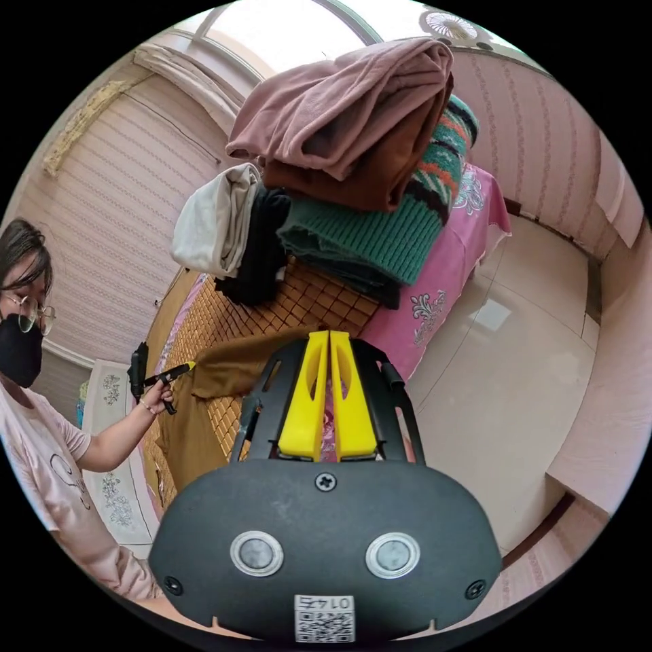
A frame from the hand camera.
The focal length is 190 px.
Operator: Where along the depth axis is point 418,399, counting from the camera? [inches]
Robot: The depth is 28.3 inches.
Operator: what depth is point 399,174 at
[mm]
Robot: About 137 millimetres from the camera.
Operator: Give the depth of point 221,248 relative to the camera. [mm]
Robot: Estimated at 346 millimetres.
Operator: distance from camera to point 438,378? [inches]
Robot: Somewhere near 27.8 inches.
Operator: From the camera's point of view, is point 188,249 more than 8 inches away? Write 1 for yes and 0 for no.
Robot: 1
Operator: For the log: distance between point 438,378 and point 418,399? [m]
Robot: 0.119 metres or so.
